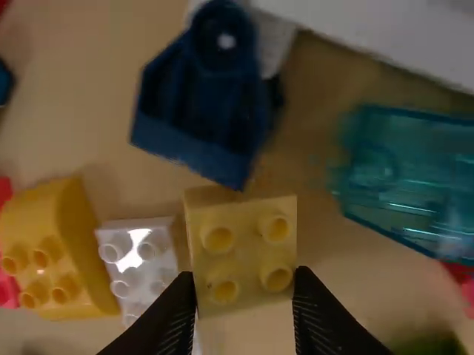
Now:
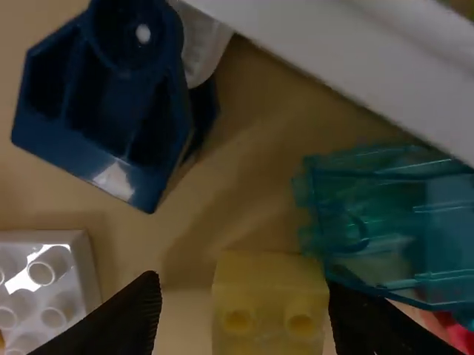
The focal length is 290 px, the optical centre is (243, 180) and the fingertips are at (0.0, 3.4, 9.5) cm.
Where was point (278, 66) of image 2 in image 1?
[336, 51]
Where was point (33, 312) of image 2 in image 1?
[142, 283]
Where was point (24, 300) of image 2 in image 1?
[133, 275]
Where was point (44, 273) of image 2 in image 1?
[149, 251]
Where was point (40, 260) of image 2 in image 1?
[146, 241]
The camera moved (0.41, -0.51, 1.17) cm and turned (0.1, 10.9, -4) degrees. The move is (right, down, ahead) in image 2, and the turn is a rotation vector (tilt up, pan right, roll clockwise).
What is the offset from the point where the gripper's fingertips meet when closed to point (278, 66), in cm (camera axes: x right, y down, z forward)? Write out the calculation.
Match in image 1: (336, 51)
Lens distortion: small
Without the rotation = (336, 51) rotated by (-0.1, -10.9, 4) degrees = (286, 62)
Disparity in x = 286 - 278 = 8 px, too small to triangulate
Depth by eye ≈ 8.0 cm
Right of the camera = (x - centre x) * depth / focal length = (278 - 243) * 8.0 / 290 = 1.0 cm
Down from the camera = (y - centre y) * depth / focal length = (66 - 180) * 8.0 / 290 = -3.1 cm
From the fingertips = (right, down, depth) - fingertips = (1.0, -3.1, 8.0) - (0.0, 3.4, 9.5) = (1.0, -6.5, -1.5) cm
Between the fingers? no
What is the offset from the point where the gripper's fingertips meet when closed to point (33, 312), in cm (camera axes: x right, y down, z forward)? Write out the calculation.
Match in image 1: (142, 283)
Lens distortion: small
Without the rotation = (142, 283) rotated by (-0.1, -10.9, 4) degrees = (67, 283)
Disparity in x = 67 - 33 = 34 px
Pixels from centre = 67 - 243 = -176 px
Depth = (focal length * move right - pixels from centre * move ahead) / disparity = (290 * 0.41 - (-176) * 1.17) / 34 = (118.9 - (-205.92)) / 34 = 324.82 / 34 = 9.6 cm
Right of the camera = (x - centre x) * depth / focal length = (33 - 243) * 9.6 / 290 = -7.0 cm
Down from the camera = (y - centre y) * depth / focal length = (312 - 180) * 9.6 / 290 = 4.4 cm
From the fingertips = (right, down, depth) - fingertips = (-7.0, 4.4, 9.6) - (0.0, 3.4, 9.5) = (-7.0, 1.0, 0.1) cm
Between the fingers? no
